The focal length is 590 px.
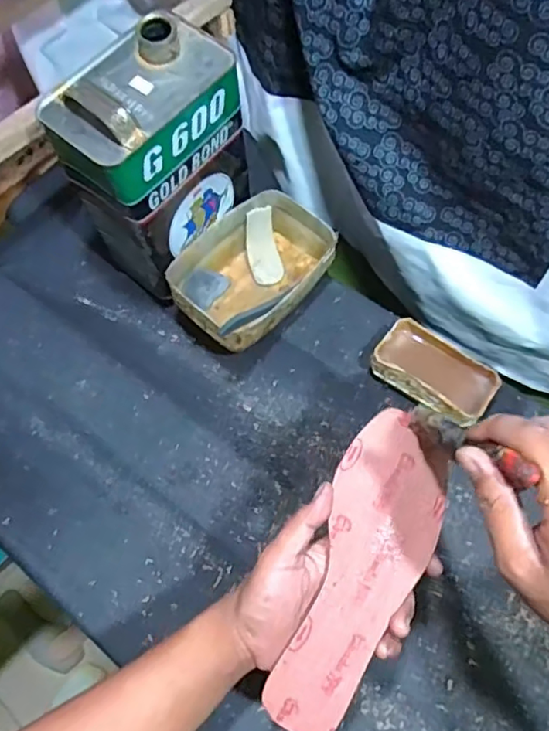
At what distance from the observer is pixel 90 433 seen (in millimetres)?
635

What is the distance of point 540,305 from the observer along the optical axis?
2.526 ft

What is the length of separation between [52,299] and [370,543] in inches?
19.66

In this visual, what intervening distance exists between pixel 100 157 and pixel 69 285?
0.280 meters

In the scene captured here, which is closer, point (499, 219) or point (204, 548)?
point (204, 548)

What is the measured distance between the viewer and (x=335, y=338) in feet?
2.216

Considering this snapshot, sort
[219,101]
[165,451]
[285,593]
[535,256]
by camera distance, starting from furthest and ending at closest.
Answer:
[535,256] > [165,451] > [219,101] > [285,593]

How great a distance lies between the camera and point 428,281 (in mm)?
831

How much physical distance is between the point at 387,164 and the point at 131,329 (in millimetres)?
382

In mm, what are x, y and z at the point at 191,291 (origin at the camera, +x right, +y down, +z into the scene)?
(-96, -85, 676)

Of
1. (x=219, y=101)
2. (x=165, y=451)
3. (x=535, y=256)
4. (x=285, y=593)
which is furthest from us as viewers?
(x=535, y=256)

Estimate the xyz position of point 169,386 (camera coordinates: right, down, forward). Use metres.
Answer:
(-0.118, 0.024, 0.664)

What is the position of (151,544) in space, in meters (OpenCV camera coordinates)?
(-0.123, 0.180, 0.590)

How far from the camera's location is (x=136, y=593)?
56.6 cm

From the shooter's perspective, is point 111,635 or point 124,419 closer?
point 111,635

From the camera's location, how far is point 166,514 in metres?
0.603

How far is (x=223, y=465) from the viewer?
0.616 meters

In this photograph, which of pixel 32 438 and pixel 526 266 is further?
pixel 526 266

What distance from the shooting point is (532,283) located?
74.8 cm

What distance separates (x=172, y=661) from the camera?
1.355ft

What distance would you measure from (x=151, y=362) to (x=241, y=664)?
0.360m

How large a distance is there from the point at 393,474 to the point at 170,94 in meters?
0.374

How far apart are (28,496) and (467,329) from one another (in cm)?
64.2
